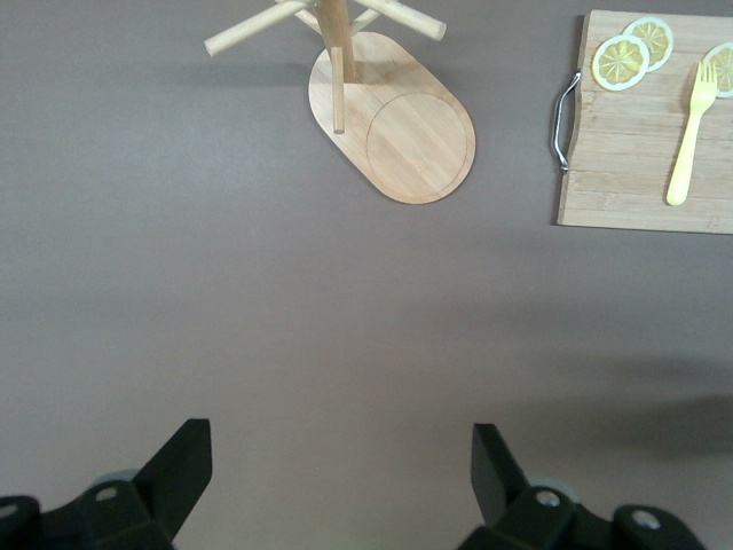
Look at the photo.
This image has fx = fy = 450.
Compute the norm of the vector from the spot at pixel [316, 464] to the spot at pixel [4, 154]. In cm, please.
56cm
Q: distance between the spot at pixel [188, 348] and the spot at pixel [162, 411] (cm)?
10cm
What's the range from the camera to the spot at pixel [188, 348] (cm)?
58cm
